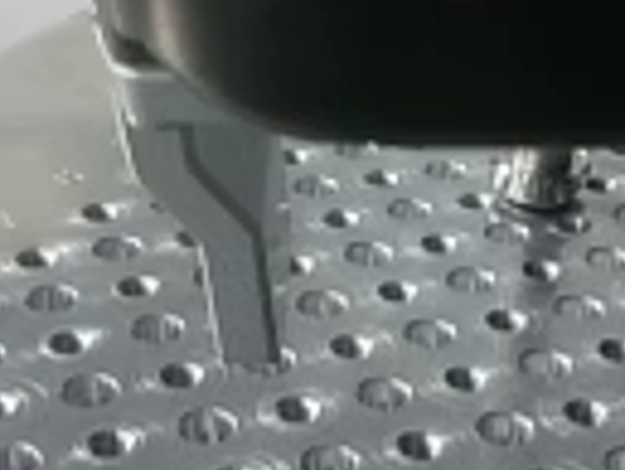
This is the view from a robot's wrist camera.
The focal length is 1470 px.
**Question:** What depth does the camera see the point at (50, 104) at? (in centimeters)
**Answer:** Around 32.0 centimeters

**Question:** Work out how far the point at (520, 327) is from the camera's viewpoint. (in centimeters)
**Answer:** Around 24.7 centimeters

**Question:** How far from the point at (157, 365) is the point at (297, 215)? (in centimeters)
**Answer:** Around 5.7 centimeters

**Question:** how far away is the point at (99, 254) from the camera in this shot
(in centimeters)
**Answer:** Around 26.6 centimeters

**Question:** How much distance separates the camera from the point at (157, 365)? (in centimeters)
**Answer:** Around 23.3 centimeters

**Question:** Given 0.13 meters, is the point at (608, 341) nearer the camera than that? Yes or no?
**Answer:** No

